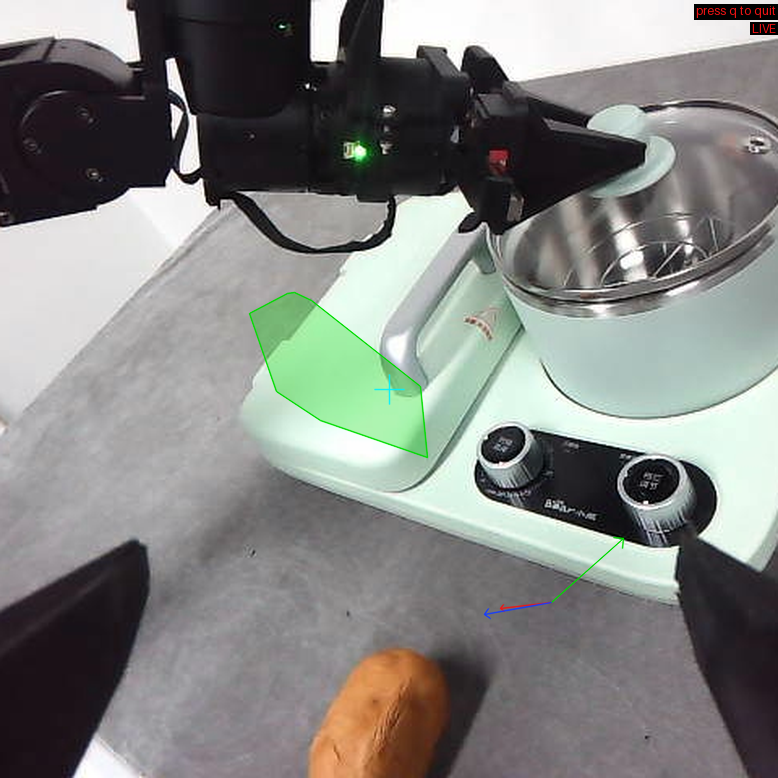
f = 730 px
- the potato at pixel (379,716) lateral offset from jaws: 1.6 cm left
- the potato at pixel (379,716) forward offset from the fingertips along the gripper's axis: 17.5 cm
